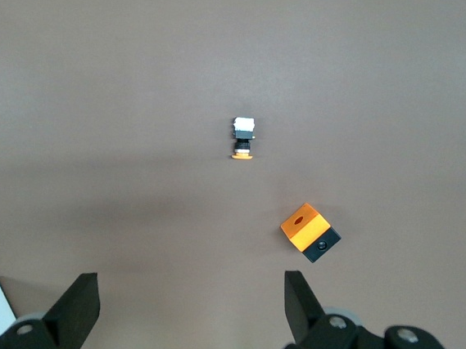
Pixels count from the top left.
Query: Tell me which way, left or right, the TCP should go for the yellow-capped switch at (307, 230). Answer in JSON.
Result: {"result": "right"}
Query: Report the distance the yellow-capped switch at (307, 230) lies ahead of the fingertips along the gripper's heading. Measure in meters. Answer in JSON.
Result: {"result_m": 0.387}
